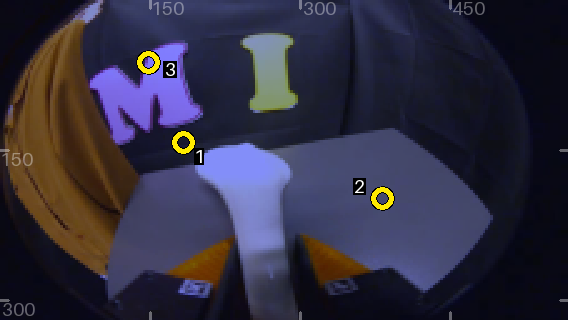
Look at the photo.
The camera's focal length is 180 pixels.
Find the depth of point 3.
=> About 373 mm.
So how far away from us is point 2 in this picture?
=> About 204 mm.
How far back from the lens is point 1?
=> About 593 mm.
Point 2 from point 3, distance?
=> About 704 mm.
